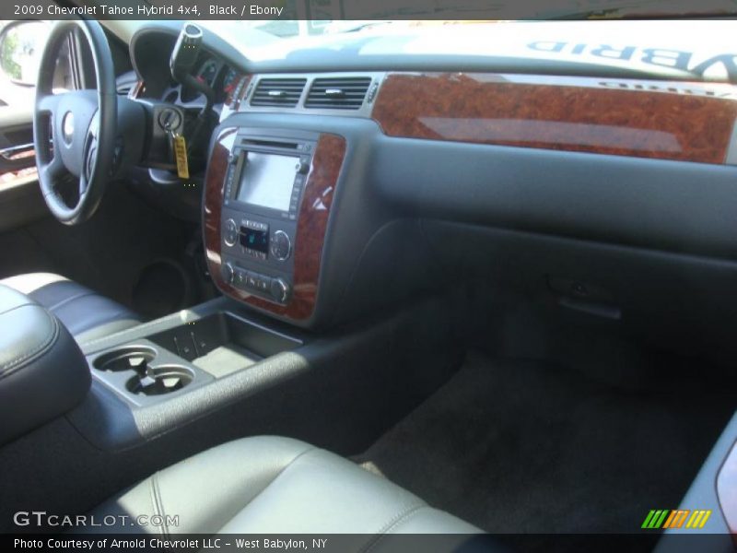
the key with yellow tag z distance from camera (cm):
177
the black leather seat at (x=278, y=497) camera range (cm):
120
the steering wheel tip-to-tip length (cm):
35
